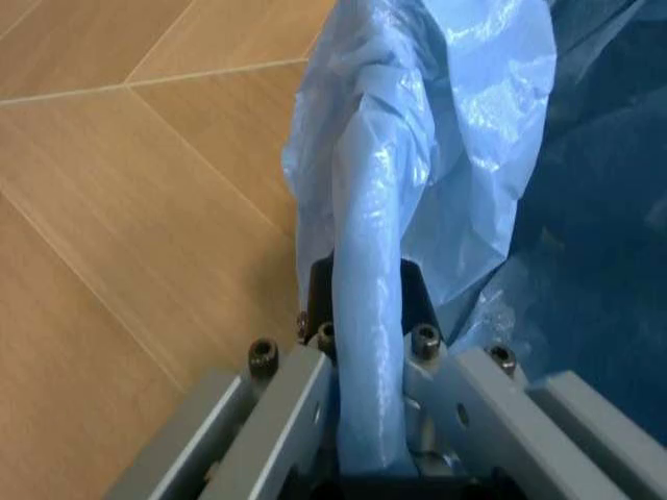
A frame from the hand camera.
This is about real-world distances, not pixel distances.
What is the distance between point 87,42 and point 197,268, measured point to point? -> 24.3 cm
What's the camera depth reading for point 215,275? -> 31.4 cm
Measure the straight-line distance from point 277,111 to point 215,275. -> 14.5 cm
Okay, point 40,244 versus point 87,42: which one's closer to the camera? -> point 40,244
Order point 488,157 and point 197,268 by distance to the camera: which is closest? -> point 488,157
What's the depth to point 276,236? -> 32.4 cm
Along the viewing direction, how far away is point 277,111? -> 35.8 cm
